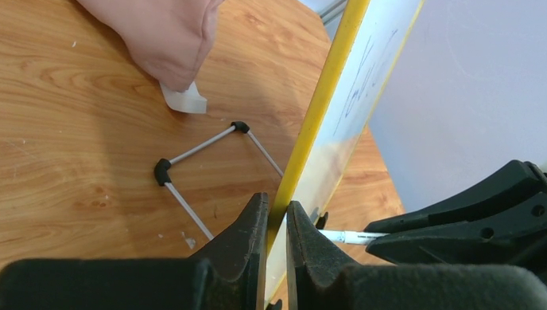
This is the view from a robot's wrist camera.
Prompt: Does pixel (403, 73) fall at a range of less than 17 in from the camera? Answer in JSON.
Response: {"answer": false}

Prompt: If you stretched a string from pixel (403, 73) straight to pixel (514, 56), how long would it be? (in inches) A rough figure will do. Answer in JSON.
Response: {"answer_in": 9}

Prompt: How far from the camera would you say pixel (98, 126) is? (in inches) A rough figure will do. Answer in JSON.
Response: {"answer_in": 11}

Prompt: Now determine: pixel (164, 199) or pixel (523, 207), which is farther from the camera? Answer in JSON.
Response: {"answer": "pixel (164, 199)"}

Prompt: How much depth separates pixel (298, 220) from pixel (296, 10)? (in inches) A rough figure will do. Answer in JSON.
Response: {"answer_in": 26}

